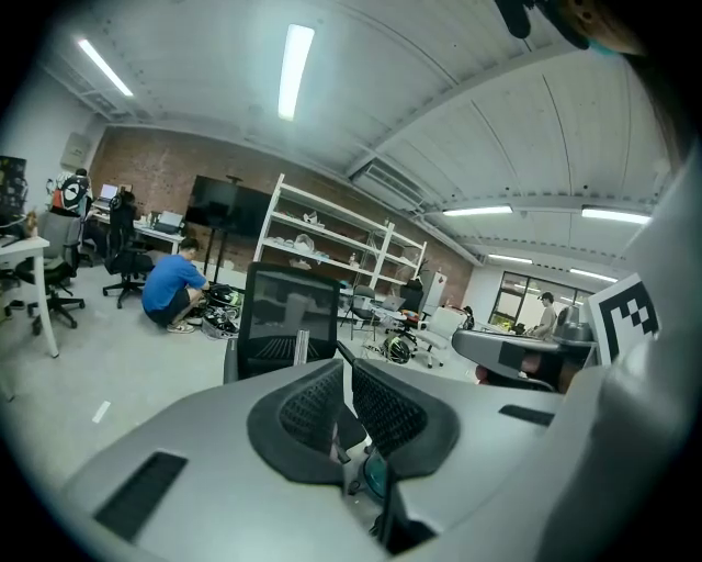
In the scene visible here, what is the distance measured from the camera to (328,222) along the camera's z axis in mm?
3279

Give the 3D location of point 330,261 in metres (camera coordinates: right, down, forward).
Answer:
(-0.305, -0.284, 2.738)

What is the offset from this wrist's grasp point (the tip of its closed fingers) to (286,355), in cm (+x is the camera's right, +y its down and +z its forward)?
(-31.9, 32.7, 65.4)

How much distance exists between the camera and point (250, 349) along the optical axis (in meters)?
0.637

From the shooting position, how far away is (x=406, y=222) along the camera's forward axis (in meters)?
4.118

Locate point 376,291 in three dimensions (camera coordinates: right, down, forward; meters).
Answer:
(0.682, 0.309, 4.074)

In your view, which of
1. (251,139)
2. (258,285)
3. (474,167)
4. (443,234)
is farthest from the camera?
(443,234)

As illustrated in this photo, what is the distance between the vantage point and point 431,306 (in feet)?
14.126

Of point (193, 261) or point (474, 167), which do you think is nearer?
point (474, 167)

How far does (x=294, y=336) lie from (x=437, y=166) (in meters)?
3.077

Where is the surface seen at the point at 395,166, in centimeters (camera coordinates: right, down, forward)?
(76.7, -186.9, 241.2)

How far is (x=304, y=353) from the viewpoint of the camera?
408 mm

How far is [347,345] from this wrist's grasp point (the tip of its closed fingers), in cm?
238.4

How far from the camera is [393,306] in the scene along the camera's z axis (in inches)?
83.83

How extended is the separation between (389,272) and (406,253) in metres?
0.690

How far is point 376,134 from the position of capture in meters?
1.998

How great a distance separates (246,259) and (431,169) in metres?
3.609

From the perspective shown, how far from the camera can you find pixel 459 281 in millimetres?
5792

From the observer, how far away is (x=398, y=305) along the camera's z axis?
6.983 feet

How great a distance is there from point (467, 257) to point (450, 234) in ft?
4.533

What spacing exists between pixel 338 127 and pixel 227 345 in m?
2.997

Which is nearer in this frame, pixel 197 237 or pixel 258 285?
pixel 258 285

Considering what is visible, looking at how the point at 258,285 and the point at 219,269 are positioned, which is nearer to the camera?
the point at 258,285

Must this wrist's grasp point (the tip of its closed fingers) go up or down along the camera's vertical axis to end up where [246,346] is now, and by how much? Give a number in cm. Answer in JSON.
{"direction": "down", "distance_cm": 23.6}

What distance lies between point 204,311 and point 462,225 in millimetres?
5787

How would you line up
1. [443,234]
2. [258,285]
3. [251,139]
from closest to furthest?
[258,285] → [251,139] → [443,234]

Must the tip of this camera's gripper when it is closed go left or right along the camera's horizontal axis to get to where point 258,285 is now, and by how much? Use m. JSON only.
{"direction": "left", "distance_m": 0.419}
